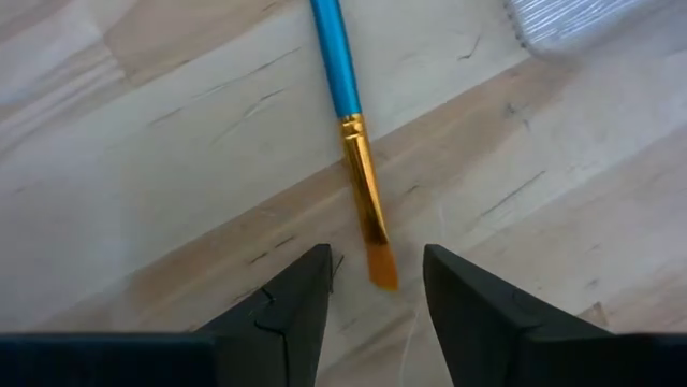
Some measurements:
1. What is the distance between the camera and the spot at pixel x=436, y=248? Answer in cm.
10.2 cm.
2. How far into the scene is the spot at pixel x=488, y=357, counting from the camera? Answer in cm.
6.8 cm.
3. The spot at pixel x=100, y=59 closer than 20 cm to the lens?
Yes.
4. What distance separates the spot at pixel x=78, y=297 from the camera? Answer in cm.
9.5 cm.
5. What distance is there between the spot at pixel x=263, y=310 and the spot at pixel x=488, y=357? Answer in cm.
4.5 cm.
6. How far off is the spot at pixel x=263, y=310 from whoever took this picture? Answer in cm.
6.5 cm.
